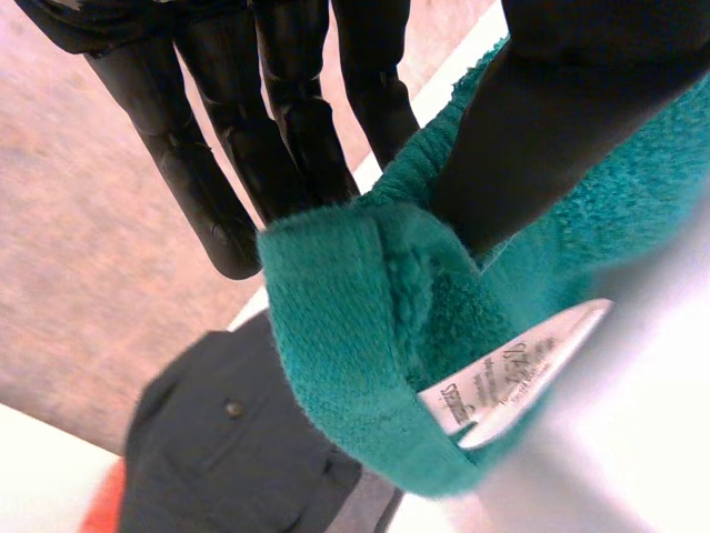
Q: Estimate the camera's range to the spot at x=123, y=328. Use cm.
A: 69.0 centimetres
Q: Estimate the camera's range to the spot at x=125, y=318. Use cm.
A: 68.8 centimetres
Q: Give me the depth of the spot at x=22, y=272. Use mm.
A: 618 millimetres
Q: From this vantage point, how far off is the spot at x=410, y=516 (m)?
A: 0.291 metres
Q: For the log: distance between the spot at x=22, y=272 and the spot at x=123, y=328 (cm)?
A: 15.7 centimetres
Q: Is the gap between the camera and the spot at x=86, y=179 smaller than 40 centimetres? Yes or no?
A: No
